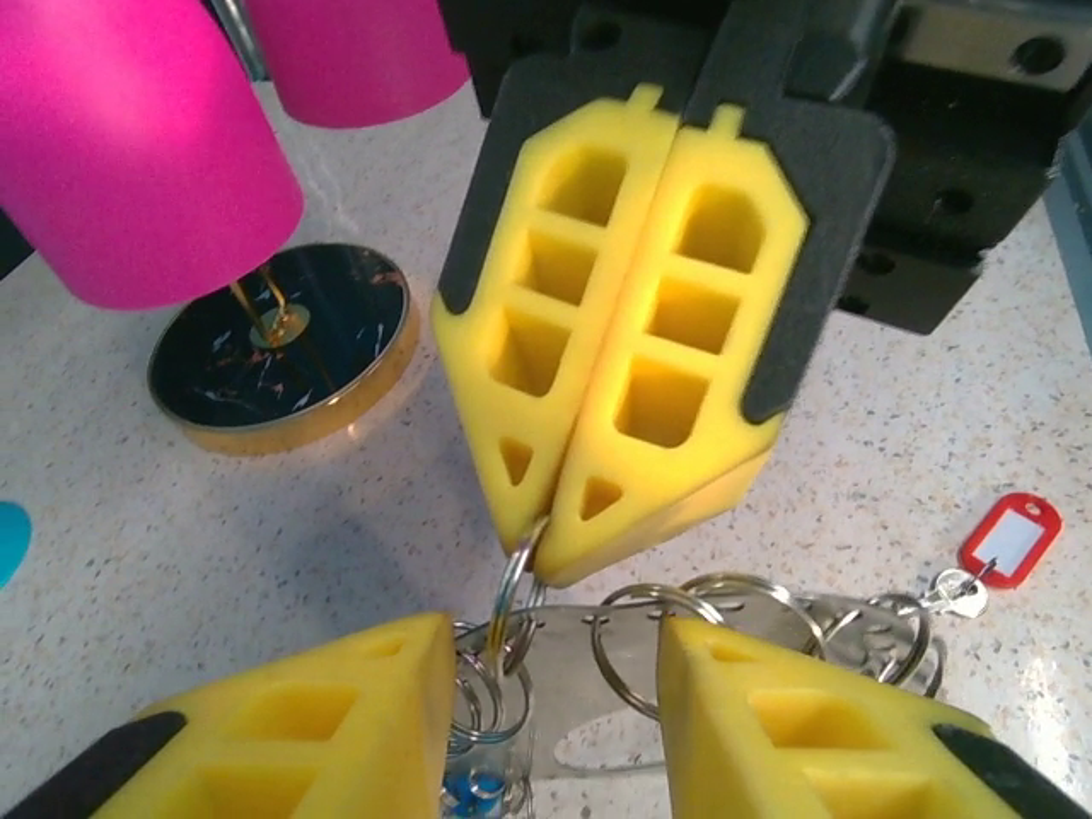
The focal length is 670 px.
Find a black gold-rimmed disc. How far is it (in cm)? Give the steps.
Position in the image: (241, 396)
Opposite edges: (172, 419), (407, 284)
Size in pixels = √((407 - 172)² + (419 - 284)²) = 271 px
True size ≈ 14.5 cm
Distance = focal length × true size / size in pixels = 670 × 14.5 / 271 = 35.8 cm
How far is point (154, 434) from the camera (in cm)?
36.9
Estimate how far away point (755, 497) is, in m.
0.288
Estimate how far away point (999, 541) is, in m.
0.256
